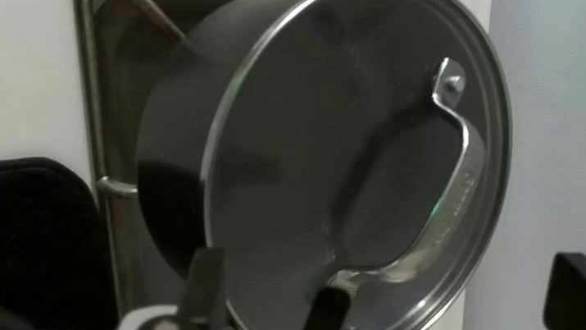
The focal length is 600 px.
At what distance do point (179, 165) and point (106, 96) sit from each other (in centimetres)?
9.3

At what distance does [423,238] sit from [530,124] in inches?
10.65

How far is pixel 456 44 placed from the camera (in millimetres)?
272

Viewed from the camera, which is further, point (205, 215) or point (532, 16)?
point (532, 16)

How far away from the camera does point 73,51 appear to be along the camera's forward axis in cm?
29.5

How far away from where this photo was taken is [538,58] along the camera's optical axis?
1.487 ft

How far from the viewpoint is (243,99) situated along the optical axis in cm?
22.6

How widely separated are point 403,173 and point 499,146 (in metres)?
0.056

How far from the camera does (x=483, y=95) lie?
28.7 centimetres

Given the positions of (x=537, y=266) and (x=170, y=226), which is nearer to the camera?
(x=170, y=226)

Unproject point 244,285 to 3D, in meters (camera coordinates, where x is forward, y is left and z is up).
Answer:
(0.240, 0.020, -0.049)

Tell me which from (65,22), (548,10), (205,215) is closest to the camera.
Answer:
(205,215)

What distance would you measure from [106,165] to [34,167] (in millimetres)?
37

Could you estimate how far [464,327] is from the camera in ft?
1.747

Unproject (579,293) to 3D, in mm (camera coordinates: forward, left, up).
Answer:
(144, -68, -31)

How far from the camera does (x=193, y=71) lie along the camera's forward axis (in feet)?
0.823

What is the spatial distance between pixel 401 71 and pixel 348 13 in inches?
1.47

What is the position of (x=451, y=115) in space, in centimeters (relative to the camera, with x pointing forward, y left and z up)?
(25.2, -6.5, 2.0)

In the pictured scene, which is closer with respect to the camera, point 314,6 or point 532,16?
point 314,6

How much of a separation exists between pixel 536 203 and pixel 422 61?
25.1 centimetres

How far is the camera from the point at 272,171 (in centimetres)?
24.2

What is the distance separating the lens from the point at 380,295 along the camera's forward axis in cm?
29.2

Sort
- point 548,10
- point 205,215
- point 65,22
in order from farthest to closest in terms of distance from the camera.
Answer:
point 548,10 → point 65,22 → point 205,215
